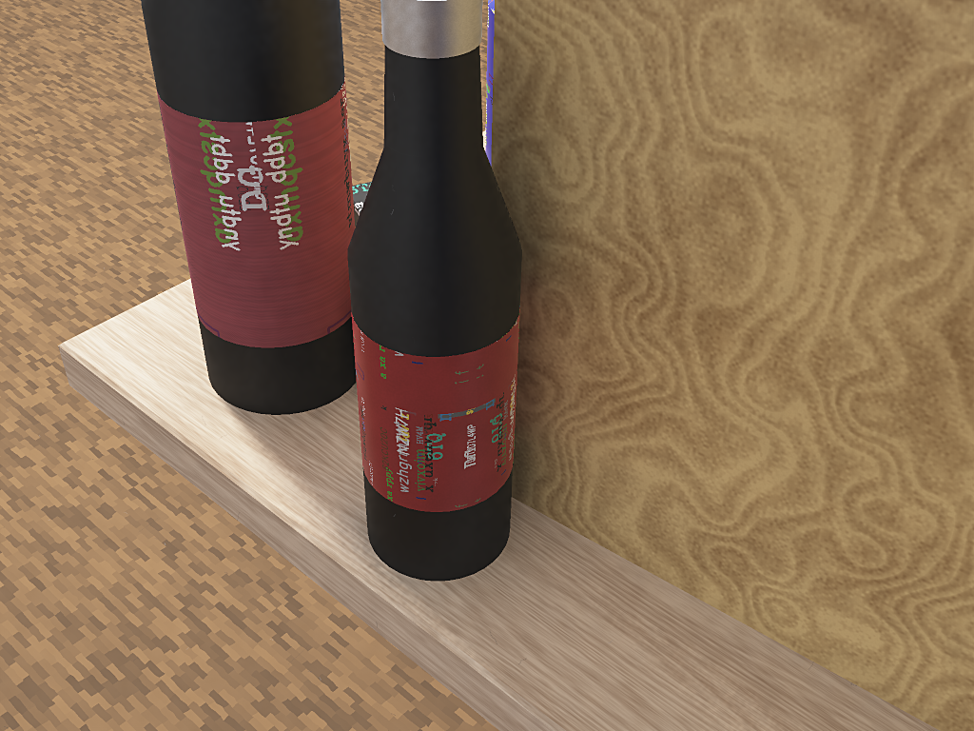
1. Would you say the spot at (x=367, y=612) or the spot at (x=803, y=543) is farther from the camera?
The spot at (x=367, y=612).
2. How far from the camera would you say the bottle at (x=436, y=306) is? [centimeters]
36.3 cm.
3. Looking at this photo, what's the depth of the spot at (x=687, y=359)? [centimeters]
38.4 cm.
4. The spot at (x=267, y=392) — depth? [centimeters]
51.6 cm.
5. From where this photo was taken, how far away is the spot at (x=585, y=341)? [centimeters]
40.9 cm.
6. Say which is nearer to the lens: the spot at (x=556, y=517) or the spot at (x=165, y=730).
The spot at (x=556, y=517).
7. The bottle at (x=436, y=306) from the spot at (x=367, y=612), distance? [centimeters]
15.8 cm.
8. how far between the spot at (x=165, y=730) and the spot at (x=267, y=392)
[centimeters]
83.7 cm.
